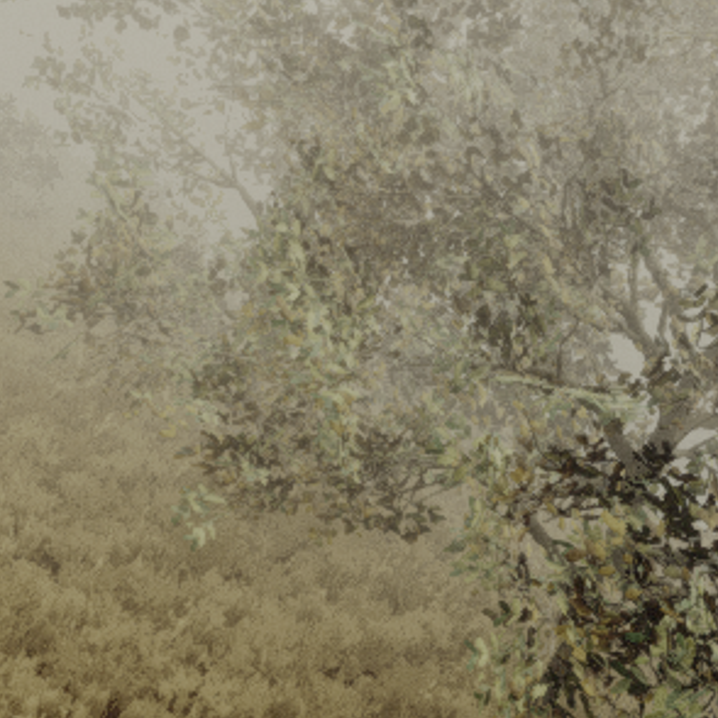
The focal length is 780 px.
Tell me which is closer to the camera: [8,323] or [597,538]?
[597,538]

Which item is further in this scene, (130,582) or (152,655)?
(130,582)

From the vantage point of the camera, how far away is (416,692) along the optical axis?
24.2 feet

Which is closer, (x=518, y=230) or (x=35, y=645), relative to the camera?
(x=35, y=645)

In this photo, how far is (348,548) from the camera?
33.1ft

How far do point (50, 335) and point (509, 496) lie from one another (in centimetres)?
1048

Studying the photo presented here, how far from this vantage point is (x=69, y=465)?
931cm

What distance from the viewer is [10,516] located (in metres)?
8.17

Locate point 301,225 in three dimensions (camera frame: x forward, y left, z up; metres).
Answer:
(6.72, 0.41, 1.11)

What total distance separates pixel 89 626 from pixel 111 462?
2.76 meters

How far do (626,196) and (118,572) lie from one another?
5335 mm

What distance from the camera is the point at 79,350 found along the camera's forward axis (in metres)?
12.3

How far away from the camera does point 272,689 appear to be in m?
6.84

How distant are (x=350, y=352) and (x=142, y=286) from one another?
3.84 metres

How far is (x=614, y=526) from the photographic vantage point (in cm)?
440

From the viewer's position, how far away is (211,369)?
27.3ft

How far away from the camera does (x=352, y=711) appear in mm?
6545

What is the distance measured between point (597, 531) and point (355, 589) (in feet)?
15.0

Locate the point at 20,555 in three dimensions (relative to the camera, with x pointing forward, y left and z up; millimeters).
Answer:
(7829, 2957, -1788)

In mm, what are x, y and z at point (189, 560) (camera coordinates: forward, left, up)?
(8511, 1639, -2070)

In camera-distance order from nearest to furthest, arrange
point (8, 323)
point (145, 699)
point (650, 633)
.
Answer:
point (650, 633) → point (145, 699) → point (8, 323)

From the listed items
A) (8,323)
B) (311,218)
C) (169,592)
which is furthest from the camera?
(8,323)

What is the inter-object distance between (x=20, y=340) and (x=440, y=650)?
6912mm
